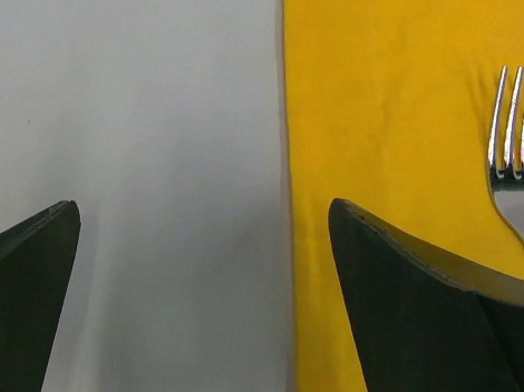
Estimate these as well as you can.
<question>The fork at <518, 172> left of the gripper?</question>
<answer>No</answer>
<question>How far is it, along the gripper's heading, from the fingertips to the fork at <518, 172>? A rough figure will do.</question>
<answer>3 cm</answer>
